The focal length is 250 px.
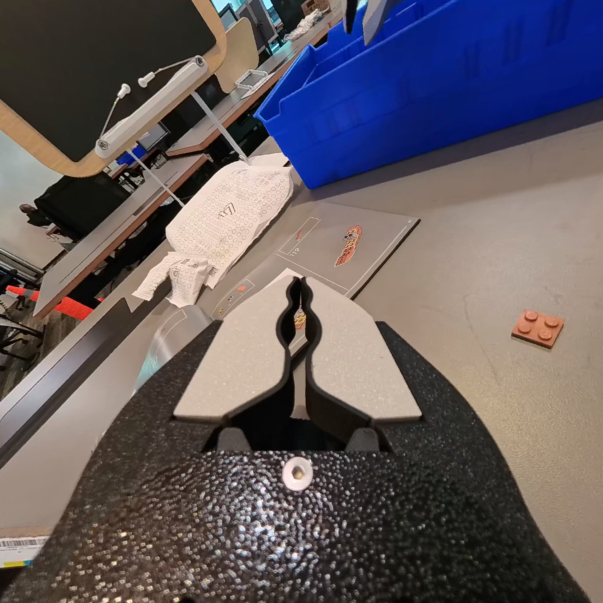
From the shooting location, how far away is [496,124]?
22.0cm

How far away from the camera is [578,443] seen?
103 millimetres

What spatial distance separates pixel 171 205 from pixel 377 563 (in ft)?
5.899

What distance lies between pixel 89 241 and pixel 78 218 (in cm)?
63.9

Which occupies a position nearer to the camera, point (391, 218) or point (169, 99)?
point (391, 218)

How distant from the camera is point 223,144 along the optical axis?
1574 millimetres

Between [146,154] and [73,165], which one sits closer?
[73,165]

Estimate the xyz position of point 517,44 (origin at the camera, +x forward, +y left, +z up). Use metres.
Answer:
(0.174, -0.149, 0.177)

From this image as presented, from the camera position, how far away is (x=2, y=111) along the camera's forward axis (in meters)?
0.321

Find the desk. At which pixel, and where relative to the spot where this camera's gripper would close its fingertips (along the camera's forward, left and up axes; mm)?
[489,228], offset (35, -133, 40)

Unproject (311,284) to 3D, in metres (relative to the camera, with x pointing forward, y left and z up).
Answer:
(0.116, -0.005, 0.008)

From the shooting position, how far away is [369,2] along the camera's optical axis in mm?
258

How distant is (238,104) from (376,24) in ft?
5.405

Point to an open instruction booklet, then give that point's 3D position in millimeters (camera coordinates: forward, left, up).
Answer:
[343,248], at (236, -39, 49)

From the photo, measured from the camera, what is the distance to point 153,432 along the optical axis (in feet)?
0.194

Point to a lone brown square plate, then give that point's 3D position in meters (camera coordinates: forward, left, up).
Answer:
(538, 328), at (0.129, -0.121, -0.014)

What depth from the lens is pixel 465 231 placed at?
0.185 metres

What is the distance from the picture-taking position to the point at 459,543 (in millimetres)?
41

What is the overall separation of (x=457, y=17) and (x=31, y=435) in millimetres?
591

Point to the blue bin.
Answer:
(424, 97)

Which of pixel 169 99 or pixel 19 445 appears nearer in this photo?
pixel 19 445
